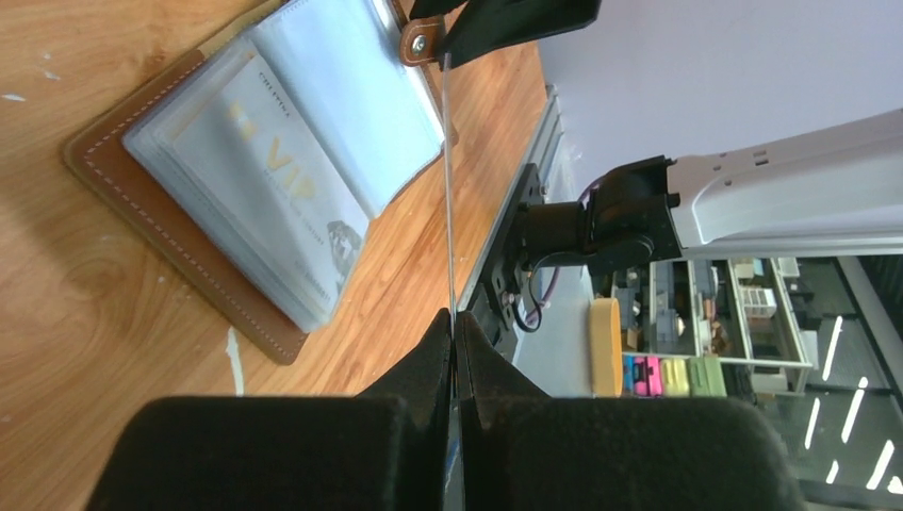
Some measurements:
the pale VIP card major axis length: 8.5cm
straight-line distance the card holder at (101, 162) to the pale VIP card at (249, 148): 4.2cm
range to the card holder: 12.1cm
